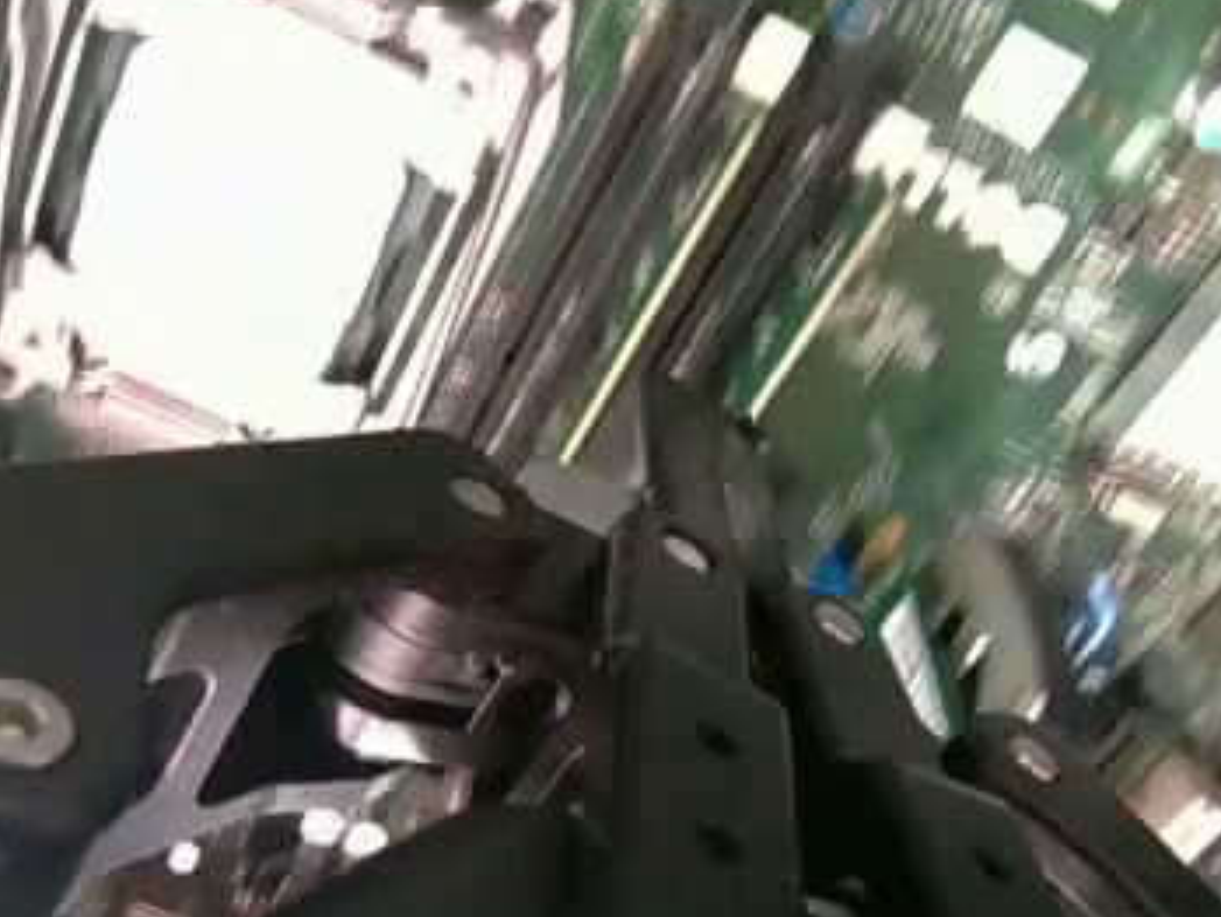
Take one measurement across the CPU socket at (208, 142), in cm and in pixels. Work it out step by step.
Physical span ≈ 7.6 cm
Edge pixels: (9, 47), (485, 276)
Span in the image = √((485 - 9)² + (276 - 47)²) = 528 px
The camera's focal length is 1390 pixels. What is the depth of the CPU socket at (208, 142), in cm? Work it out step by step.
Distance from the camera = focal length × physical span / span in the image = 1390 × 7.6 / 528 = 20.0 cm
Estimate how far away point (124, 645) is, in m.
0.083
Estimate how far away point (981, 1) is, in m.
0.191
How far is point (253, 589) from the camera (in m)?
0.096
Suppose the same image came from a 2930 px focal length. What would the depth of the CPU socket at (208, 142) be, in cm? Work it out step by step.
Distance from the camera = focal length × physical span / span in the image = 2930 × 7.6 / 528 = 42.2 cm
